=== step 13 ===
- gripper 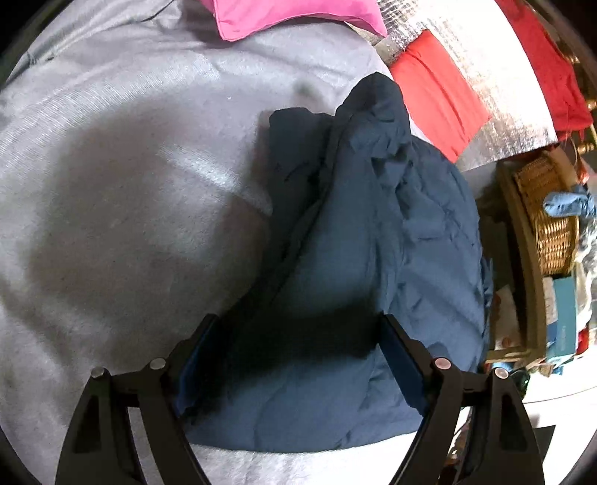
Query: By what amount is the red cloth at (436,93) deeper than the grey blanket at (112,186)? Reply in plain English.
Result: Just about 375 mm.
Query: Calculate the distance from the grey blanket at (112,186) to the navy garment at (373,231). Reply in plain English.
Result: It comes to 148 mm.
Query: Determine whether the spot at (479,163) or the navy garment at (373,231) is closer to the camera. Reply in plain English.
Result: The navy garment at (373,231).
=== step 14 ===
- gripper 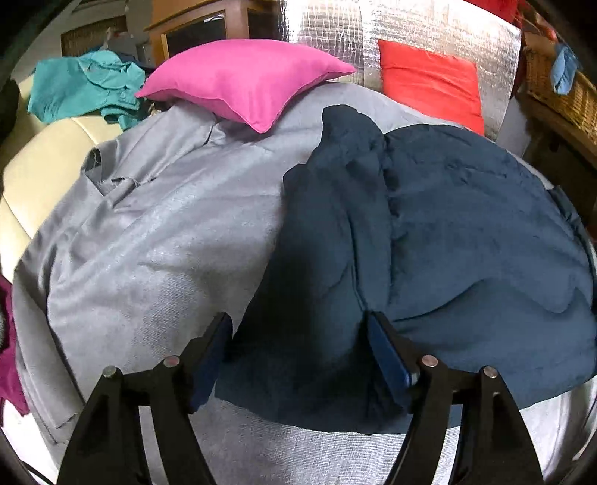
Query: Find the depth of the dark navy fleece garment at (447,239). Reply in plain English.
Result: I'd estimate 127 mm.
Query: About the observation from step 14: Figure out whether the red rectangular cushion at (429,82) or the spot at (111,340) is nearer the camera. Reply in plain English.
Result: the spot at (111,340)
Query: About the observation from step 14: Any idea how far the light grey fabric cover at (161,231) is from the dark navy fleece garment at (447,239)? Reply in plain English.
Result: Around 280 mm.
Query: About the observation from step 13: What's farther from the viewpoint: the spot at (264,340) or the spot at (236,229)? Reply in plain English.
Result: The spot at (236,229), it's more distant.
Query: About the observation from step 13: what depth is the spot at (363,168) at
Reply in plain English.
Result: Around 119 mm.
